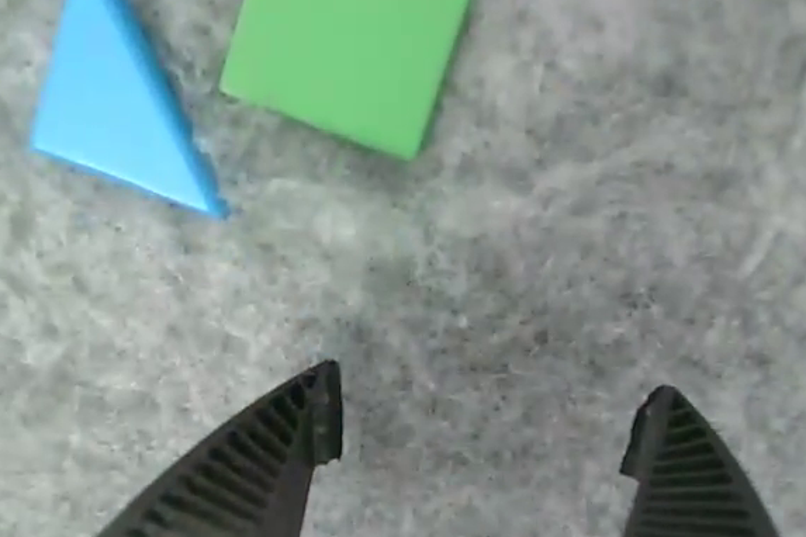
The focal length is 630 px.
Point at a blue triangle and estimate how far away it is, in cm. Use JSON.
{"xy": [111, 120], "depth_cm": 10.8}
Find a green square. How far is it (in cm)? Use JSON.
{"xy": [348, 28], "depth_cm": 10.6}
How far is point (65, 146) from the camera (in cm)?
10.8
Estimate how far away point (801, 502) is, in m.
0.14
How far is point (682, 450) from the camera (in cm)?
10.2
